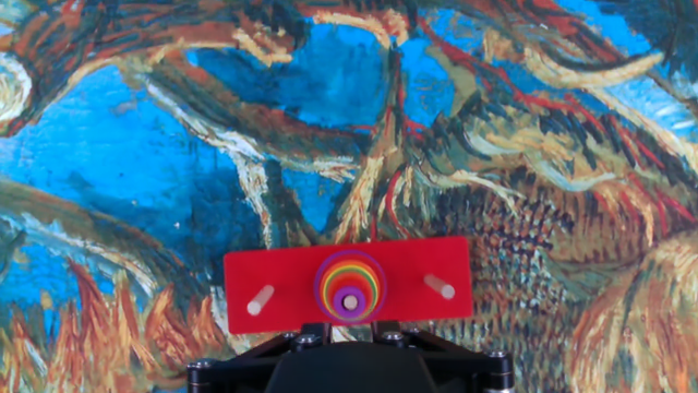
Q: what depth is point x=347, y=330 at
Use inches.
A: 14.5
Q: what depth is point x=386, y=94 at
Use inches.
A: 14.6
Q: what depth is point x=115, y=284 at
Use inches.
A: 14.3
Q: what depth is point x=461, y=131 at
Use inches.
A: 14.7
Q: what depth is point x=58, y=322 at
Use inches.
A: 14.3
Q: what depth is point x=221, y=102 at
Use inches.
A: 14.4
